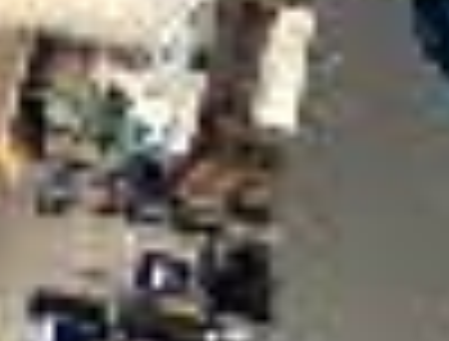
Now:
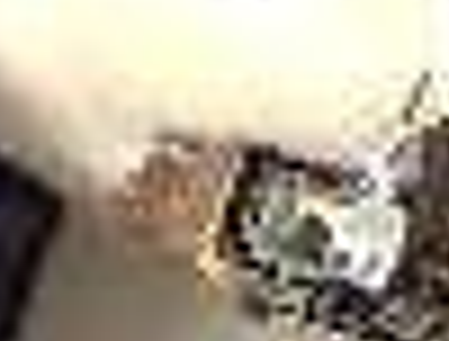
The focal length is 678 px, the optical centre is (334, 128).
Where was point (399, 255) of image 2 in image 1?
[197, 119]
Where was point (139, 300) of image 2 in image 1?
out of view
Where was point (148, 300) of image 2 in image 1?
out of view
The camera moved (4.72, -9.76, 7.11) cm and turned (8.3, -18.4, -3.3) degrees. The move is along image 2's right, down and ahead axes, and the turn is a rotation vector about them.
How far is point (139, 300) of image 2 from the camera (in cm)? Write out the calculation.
Same point in image 1: out of view, so can't triangulate
Depth by eye ≈ 563.4 cm
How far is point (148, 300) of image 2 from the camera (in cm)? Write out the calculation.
Same point in image 1: out of view, so can't triangulate
Depth by eye ≈ 562.6 cm
